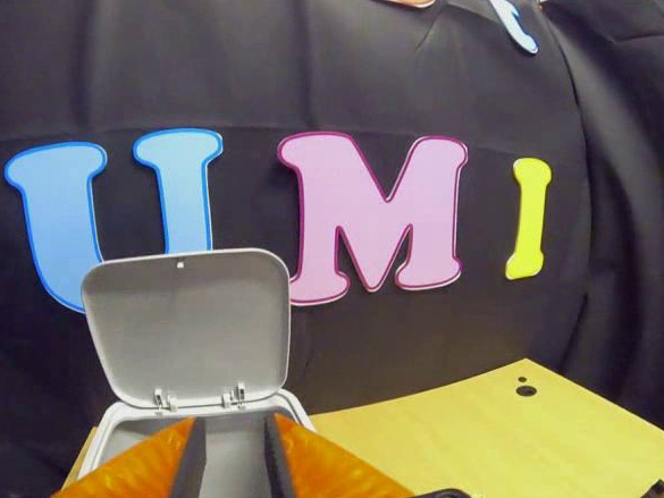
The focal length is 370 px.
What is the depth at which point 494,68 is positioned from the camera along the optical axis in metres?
0.68

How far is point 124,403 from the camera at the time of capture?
323mm

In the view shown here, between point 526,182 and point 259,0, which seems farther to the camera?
point 526,182

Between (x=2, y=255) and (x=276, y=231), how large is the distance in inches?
17.76

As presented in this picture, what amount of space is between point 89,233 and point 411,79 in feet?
2.06

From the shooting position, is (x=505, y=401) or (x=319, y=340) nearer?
(x=319, y=340)

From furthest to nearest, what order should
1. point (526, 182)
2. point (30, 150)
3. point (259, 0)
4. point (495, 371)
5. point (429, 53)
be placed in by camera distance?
point (495, 371) > point (526, 182) > point (429, 53) > point (259, 0) > point (30, 150)

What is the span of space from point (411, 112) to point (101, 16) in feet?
1.85

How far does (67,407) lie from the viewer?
0.48m

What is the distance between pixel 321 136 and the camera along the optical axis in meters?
0.56

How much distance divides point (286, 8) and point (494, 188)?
1.805ft

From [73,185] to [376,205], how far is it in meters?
0.48

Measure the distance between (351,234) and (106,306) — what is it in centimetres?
40.6

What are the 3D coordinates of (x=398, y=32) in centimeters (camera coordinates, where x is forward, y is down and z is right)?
(58.2, -46.5, 16.2)

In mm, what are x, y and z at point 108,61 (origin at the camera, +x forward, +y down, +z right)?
(413, -340, -318)

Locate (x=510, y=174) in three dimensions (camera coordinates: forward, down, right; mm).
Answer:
(713, -180, 398)

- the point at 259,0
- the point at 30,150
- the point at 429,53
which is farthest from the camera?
the point at 429,53

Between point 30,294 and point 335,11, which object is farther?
point 335,11

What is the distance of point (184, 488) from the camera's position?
75mm

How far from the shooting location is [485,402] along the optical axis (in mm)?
768

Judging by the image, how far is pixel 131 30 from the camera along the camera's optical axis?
0.42m

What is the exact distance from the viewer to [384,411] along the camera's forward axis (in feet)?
2.49

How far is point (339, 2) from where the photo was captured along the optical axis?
54.3cm
